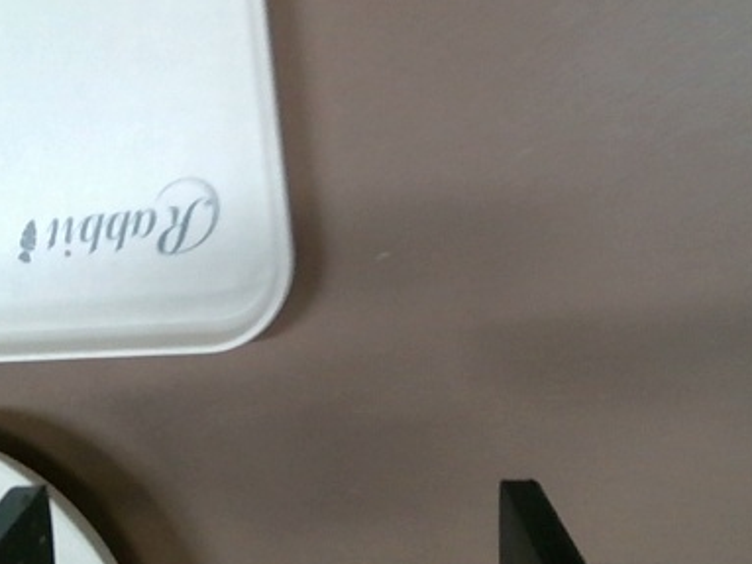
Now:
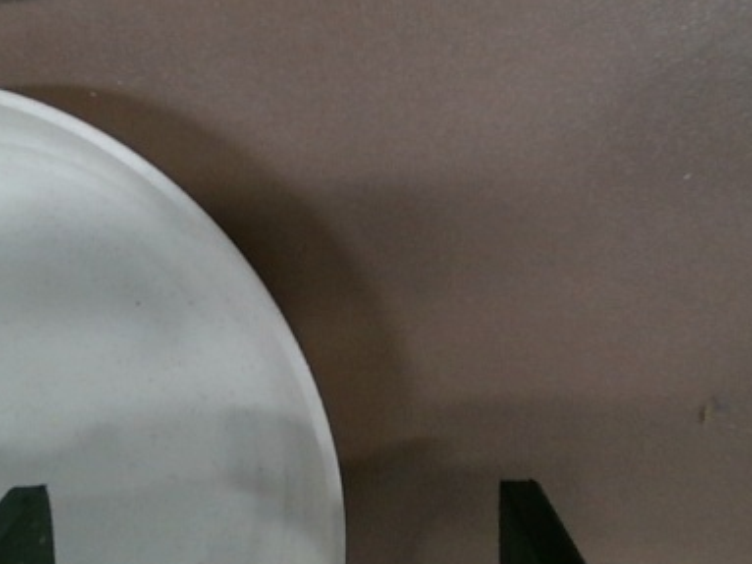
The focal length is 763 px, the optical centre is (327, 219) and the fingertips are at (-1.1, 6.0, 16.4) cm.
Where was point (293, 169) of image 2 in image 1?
[135, 469]
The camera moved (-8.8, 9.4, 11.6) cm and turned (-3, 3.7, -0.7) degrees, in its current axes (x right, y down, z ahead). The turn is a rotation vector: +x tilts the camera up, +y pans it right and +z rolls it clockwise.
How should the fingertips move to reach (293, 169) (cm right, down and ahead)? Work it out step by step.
Same point in image 1: (135, 469)
Lens distortion: small
Without the rotation = (135, 469) rotated by (3, -3.7, 0.7) degrees = (82, 427)
Disparity in y = 427 - 169 = 258 px
Pixels from centre = 427 - 219 = 208 px
Depth = (focal length * move down - pixels from centre * move ahead) / disparity = (763 * 9.4 - 208 * 11.6) / 258 = (7172.2 - 2412.8) / 258 = 4759.4 / 258 = 18.4 cm
Right of the camera = (x - centre x) * depth / focal length = (293 - 327) * 18.4 / 763 = -0.8 cm
Down from the camera = (y - centre y) * depth / focal length = (169 - 219) * 18.4 / 763 = -1.2 cm
From the fingertips = (right, down, depth) - fingertips = (-0.8, -1.2, 18.4) - (-1.1, 6.0, 16.4) = (0.3, -7.2, 2.0) cm
Would closing now pinch that exact spot? no
